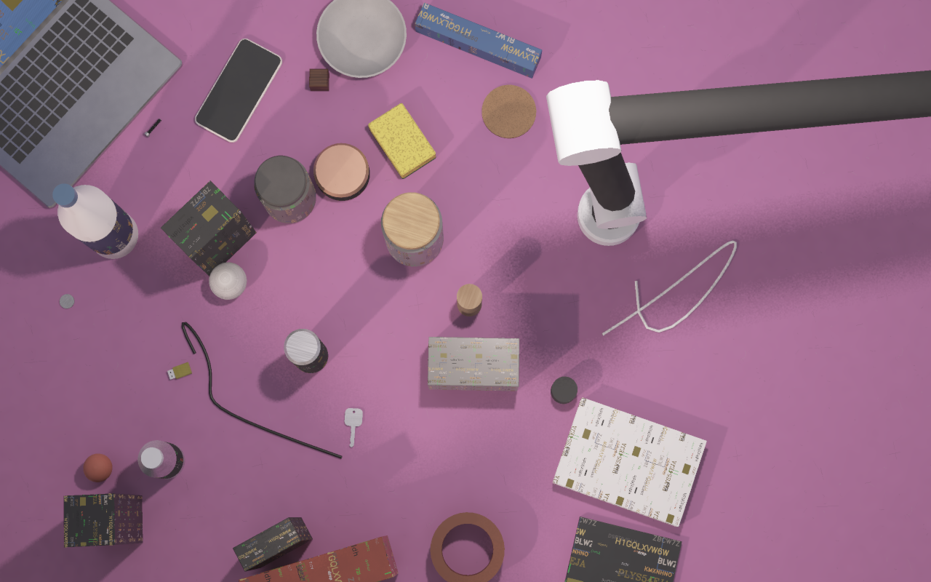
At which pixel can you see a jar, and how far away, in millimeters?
(412, 229), 2254 millimeters

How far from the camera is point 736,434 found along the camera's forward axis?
7.745 feet

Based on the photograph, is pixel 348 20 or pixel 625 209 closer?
pixel 625 209

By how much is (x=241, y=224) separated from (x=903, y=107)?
3.166ft

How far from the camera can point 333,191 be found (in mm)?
2381

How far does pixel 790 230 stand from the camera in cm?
240.6

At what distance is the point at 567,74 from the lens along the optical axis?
8.014 feet

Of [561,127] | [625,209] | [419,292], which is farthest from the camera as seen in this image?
[419,292]

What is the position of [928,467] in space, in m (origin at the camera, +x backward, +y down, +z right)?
(-2.353, 0.266, 0.698)

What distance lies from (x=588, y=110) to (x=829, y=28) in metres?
0.844

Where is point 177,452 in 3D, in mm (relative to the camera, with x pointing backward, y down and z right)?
(-2302, 239, -425)

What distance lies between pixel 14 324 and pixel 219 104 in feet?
1.511

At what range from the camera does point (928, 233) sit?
7.889 ft

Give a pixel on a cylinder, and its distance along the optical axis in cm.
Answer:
(469, 300), 230.6 cm

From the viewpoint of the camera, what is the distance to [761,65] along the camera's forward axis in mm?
2444

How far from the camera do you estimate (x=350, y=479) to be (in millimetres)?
2352

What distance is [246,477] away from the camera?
92.64 inches

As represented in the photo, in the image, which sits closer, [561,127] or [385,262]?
[561,127]

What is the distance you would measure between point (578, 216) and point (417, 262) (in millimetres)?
257
